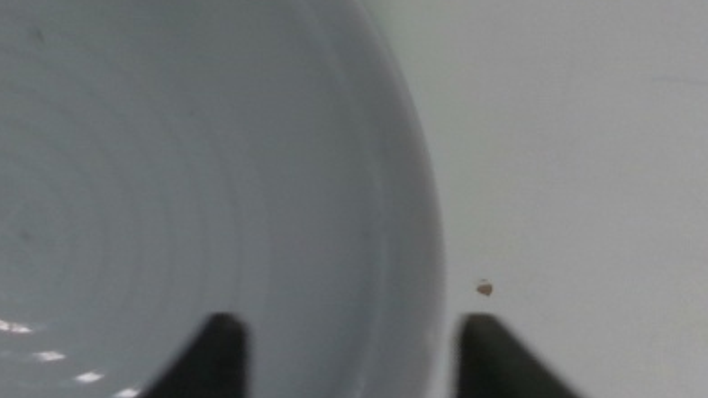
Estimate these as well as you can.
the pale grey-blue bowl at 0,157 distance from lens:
167 millimetres
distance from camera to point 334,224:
165 millimetres
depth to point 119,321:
174 millimetres
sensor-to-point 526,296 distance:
173 millimetres
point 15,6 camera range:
157 millimetres
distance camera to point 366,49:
160 millimetres
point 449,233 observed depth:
172 millimetres
